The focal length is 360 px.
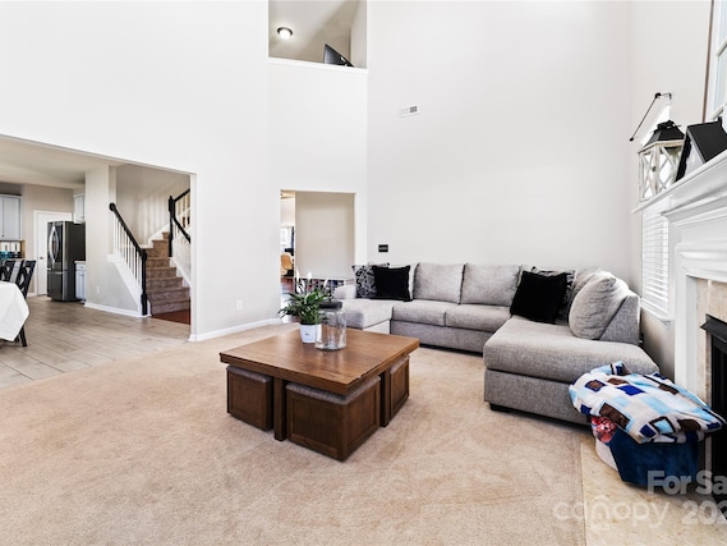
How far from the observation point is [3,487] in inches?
66.5

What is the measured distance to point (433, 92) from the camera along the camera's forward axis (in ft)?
16.3

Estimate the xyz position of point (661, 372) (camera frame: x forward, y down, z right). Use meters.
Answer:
(2.33, 0.65, 1.96)

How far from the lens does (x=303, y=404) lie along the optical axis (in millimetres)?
1994

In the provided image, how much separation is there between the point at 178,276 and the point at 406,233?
4.65 m

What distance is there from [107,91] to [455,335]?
428 centimetres

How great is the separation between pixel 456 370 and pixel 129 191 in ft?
22.9

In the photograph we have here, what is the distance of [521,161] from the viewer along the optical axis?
439cm

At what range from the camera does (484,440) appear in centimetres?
206

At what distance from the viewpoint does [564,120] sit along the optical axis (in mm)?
4141

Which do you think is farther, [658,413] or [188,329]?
[188,329]

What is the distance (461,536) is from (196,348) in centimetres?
347

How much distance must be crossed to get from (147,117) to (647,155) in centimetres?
451

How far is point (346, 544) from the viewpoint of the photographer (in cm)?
133

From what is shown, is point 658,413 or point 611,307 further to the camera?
point 611,307

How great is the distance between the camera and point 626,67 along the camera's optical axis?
3.81 meters

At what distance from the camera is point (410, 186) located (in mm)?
5166

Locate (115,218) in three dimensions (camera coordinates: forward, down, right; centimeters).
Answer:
(619, -94, -421)

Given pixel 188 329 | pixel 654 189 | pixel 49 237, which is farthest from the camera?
pixel 49 237

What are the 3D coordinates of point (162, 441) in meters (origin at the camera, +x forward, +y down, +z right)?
(2.08, 0.96, -1.14)

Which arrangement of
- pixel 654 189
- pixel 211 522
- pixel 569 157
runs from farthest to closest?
1. pixel 569 157
2. pixel 654 189
3. pixel 211 522

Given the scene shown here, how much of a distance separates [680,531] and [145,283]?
6.80m
